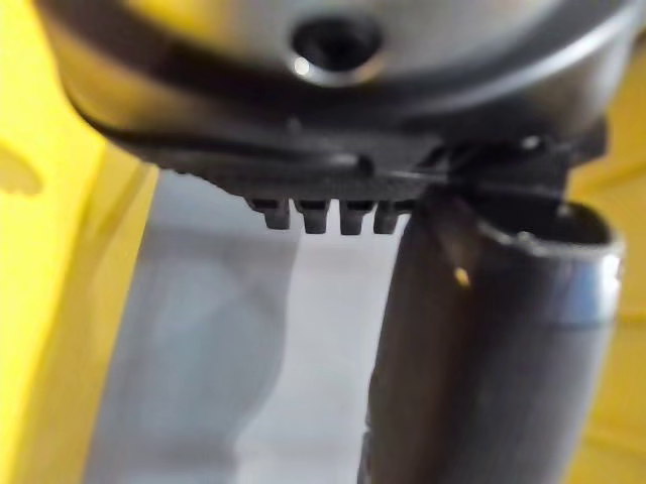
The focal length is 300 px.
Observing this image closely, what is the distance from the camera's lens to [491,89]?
0.043m

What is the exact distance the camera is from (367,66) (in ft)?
0.140

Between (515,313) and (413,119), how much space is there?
32 mm

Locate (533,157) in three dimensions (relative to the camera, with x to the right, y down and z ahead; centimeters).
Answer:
(3.3, -1.7, 5.0)

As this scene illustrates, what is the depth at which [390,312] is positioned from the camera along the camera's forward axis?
68 mm

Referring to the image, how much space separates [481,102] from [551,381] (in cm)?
4.1

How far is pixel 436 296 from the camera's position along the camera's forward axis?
0.053 meters

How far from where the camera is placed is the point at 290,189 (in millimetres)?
68

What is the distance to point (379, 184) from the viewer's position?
0.061m

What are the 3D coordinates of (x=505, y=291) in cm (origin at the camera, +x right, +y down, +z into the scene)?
(2.4, 0.5, 4.3)

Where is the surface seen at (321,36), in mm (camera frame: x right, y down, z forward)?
(-2, -31, 42)

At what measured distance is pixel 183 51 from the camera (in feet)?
0.132

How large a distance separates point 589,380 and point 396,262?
0.038m

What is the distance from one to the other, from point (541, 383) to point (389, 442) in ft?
0.122

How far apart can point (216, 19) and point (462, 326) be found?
0.181 feet

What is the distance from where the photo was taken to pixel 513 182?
2.03 inches

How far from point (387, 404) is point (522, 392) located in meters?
0.031

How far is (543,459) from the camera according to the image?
0.046 meters
